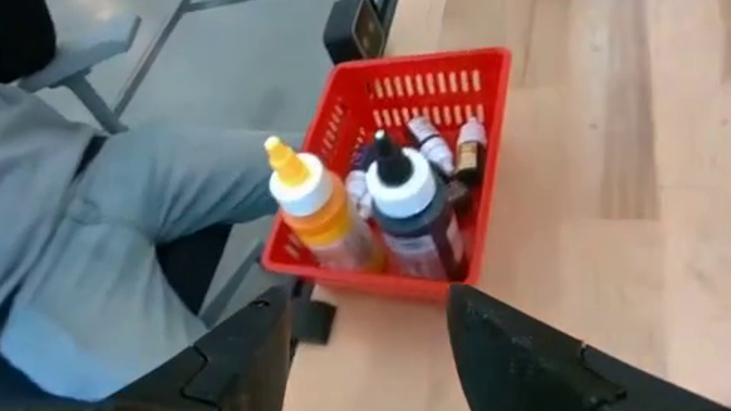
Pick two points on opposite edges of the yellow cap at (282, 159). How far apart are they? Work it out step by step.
Physical size ≈ 2.5 cm
Opposite edges: (267, 140), (301, 183)
Apparent size = √((301 − 267)² + (183 − 140)²) = 55 px
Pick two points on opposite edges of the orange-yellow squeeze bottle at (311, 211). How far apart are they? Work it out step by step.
Physical size ≈ 3.2 cm
Opposite edges: (290, 227), (344, 190)
Apparent size = √((344 − 290)² + (227 − 190)²) = 65 px
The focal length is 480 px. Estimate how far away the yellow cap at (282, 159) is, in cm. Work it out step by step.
Depth = focal length × physical size ÷ apparent size = 480 × 2.5 ÷ 55 = 21.8 cm
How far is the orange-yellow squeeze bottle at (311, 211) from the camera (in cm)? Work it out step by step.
Depth = focal length × physical size ÷ apparent size = 480 × 3.2 ÷ 65 = 23.6 cm
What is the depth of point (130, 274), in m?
0.705
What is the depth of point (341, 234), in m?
0.240
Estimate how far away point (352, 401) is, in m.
0.259
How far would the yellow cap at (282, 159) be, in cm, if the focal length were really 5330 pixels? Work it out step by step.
Depth = focal length × physical size ÷ apparent size = 5330 × 2.5 ÷ 55 = 242.3 cm
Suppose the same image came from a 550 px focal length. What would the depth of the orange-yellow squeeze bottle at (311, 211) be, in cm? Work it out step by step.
Depth = focal length × physical size ÷ apparent size = 550 × 3.2 ÷ 65 = 27.1 cm
